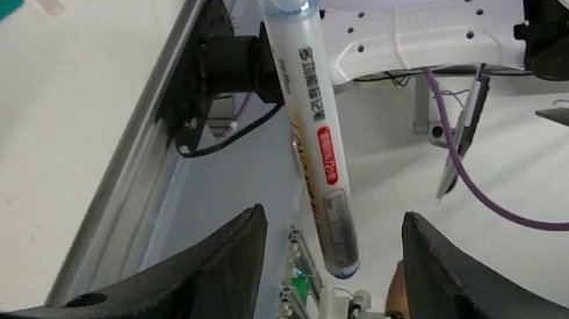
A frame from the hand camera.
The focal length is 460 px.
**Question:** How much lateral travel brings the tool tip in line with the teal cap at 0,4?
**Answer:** From here, 19.6 centimetres to the left.

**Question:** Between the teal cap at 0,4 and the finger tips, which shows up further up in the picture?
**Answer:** In the picture, the teal cap at 0,4 appears further up.

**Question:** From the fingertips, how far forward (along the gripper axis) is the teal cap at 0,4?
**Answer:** About 15.0 centimetres, forward only.

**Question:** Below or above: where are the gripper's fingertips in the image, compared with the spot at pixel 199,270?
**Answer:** The gripper's fingertips appear above the spot at pixel 199,270 in the image.

